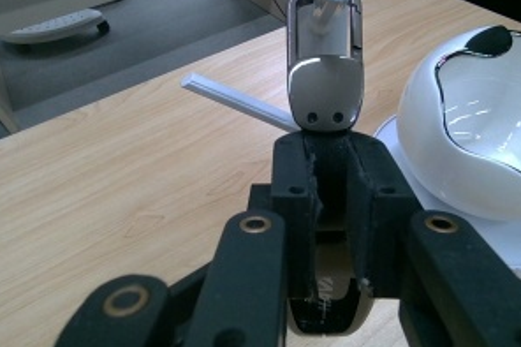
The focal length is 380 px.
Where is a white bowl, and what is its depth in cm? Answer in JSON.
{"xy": [507, 111], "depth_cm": 29.7}
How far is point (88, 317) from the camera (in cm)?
5.4
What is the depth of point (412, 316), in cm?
7.2
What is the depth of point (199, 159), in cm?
34.6
